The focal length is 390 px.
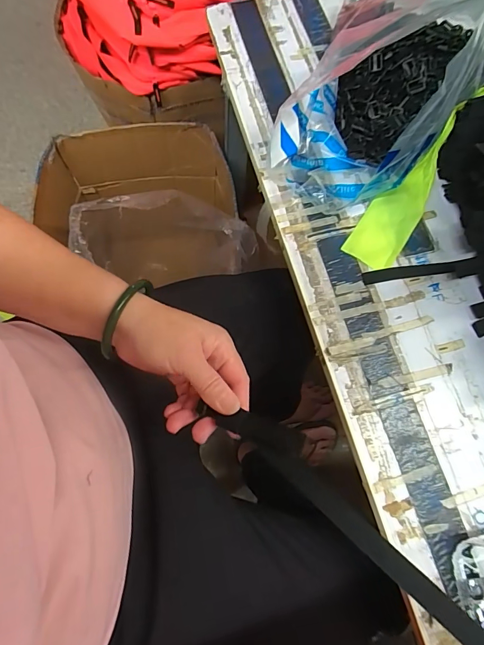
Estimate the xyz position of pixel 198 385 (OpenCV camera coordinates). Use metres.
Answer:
(-0.033, 0.047, 0.300)

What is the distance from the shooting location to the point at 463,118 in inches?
18.21

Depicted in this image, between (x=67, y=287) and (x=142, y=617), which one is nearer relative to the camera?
(x=67, y=287)

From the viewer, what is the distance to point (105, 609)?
32.4 cm

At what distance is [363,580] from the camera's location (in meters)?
0.421

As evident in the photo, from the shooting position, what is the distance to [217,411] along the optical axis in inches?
11.95

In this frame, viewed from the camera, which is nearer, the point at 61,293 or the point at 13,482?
the point at 13,482

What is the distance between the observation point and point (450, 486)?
1.265 feet

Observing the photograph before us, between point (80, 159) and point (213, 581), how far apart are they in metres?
0.890

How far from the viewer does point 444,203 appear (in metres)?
0.478

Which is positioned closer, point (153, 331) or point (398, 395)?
point (153, 331)

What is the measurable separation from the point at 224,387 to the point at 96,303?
0.120 metres

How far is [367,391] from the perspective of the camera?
0.407 m

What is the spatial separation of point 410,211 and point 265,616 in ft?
1.516

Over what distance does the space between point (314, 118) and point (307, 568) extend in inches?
20.11

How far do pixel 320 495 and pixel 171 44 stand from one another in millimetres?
789

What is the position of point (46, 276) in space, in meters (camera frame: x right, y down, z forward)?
(-0.155, -0.037, 0.306)

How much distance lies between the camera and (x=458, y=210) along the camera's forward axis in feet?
1.569

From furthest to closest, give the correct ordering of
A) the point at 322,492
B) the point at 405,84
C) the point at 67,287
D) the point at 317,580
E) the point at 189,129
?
the point at 189,129, the point at 405,84, the point at 317,580, the point at 67,287, the point at 322,492

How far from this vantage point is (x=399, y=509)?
0.378 m

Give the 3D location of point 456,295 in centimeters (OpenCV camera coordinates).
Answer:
(24.2, -3.2, 44.4)

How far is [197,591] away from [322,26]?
0.739 meters

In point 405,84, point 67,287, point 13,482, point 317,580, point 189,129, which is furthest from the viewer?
point 189,129
